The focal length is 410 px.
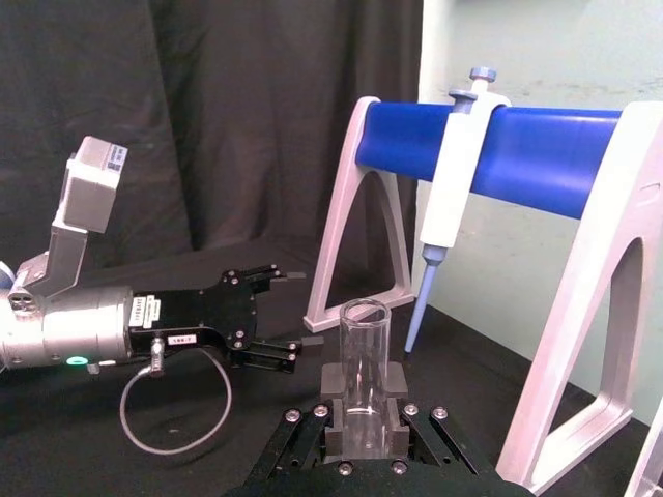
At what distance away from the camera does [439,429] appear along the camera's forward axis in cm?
13.8

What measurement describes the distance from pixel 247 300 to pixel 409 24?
655 millimetres

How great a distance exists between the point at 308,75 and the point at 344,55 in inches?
3.11

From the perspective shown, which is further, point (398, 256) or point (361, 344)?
point (398, 256)

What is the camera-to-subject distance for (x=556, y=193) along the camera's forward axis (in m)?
0.272

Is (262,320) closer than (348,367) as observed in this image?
No

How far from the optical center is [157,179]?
68.1 centimetres

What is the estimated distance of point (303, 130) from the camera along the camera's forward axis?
0.784m

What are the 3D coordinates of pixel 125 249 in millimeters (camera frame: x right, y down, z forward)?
(-352, 0, 696)

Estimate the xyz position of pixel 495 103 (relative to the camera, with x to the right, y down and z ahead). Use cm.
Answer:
(12.5, -11.1, 30.8)

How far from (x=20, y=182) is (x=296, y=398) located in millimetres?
519

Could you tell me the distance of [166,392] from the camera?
0.408 meters

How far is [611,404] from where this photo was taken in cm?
36.0

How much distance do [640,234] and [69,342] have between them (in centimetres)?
39.3

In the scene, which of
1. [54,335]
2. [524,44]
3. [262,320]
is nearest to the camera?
[54,335]

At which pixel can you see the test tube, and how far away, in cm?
[365,357], 14.4 cm

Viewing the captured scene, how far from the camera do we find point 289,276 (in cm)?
38.7

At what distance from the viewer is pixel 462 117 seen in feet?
0.989
